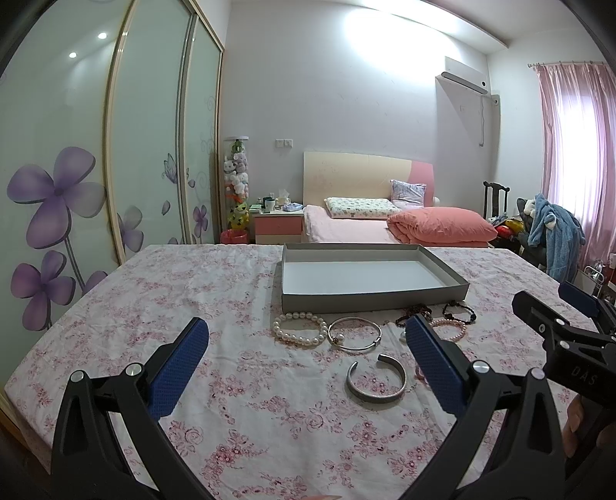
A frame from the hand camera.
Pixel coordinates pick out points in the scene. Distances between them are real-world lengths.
The segment joining the spot at 358,290 and the spot at 318,226 has a length of 1.43m.
Comparing how far the spot at 503,172 and the spot at 159,139 are from the camera, the farther is the spot at 503,172.
Relative to the camera, the spot at 456,116 sits at a depth of 2.19m.
The actual distance between the spot at 503,172 and the spot at 251,58 is close to 3.38m.
The spot at 358,290 sits 0.40m from the camera.
The range from the camera to the spot at 251,58 is 1.85m.
From the viewpoint of this photo, the spot at 455,241 is 1.31m away.
The camera sees the spot at 318,226 at a depth of 1.81m.
